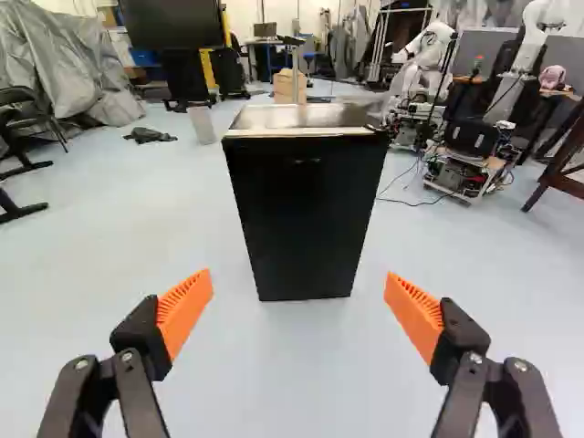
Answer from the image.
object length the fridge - 0.84 metres
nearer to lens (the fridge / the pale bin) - the fridge
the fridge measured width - 0.45 metres
